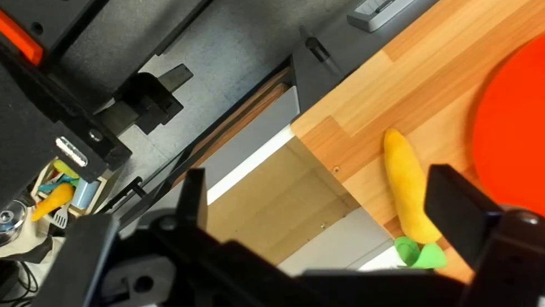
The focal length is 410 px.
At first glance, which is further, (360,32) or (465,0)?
(360,32)

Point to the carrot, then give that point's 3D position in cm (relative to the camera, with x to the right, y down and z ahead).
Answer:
(404, 185), at (11.7, 2.8, 36.9)

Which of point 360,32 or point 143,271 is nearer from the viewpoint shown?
point 143,271

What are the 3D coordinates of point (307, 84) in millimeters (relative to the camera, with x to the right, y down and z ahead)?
(38, -76, 448)

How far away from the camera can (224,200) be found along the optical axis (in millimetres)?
513

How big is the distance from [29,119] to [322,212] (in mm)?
369

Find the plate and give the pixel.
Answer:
(542, 119)

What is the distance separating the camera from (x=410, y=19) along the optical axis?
0.362 m

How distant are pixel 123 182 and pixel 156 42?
92.0cm

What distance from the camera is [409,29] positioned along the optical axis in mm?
351

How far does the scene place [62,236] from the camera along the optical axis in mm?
1150

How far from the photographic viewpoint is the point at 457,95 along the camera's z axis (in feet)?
1.209

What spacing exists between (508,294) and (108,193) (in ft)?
3.545

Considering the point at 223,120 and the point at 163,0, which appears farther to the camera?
the point at 223,120

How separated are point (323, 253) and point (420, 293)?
1.385 ft

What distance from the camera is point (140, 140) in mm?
1043

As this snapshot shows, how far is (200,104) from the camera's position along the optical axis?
990mm

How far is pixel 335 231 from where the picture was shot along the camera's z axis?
0.521 meters

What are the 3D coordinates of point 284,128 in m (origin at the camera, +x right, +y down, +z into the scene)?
(0.012, -0.025, 0.402)
